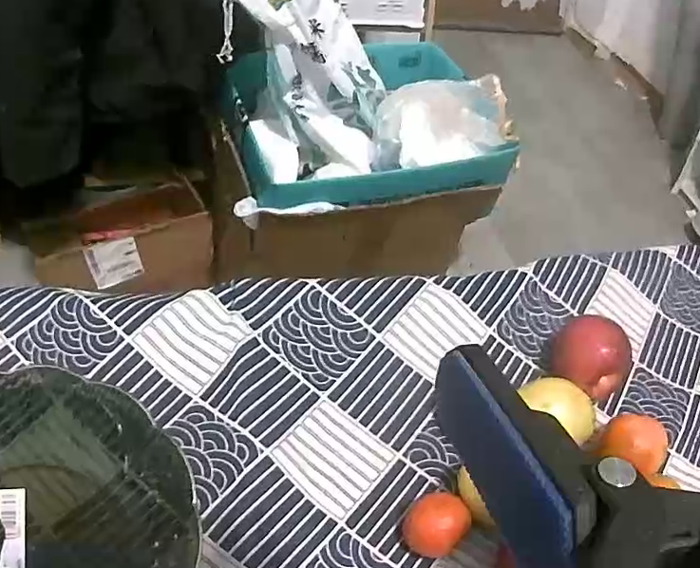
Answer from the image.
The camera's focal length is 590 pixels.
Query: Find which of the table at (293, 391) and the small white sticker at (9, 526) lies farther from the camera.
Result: Looking at the table at (293, 391) and the small white sticker at (9, 526), the one further back is the table.
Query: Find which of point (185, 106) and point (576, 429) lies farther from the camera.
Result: Looking at point (185, 106) and point (576, 429), the one further back is point (185, 106).
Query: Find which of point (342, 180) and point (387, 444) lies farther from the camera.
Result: Looking at point (342, 180) and point (387, 444), the one further back is point (342, 180).
